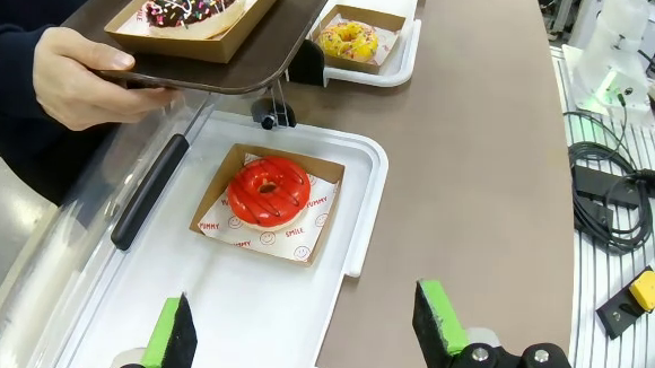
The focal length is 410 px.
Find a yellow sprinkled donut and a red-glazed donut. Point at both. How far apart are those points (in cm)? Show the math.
Yellow sprinkled donut: at (347, 40), depth ≈ 62.4 cm
Red-glazed donut: at (269, 192), depth ≈ 45.6 cm
Gap in the image plane ≈ 25.9 cm
Depth gap = 62.4 − 45.6 = 16.8 cm
Straight-line distance = √(gap in the image plane² + depth gap²) = √(25.9² + 16.8²) = 30.9 cm
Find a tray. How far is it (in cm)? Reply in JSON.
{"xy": [260, 307], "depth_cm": 40.3}
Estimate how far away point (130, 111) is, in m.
0.300
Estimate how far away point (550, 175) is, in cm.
47.3
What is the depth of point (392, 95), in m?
0.581
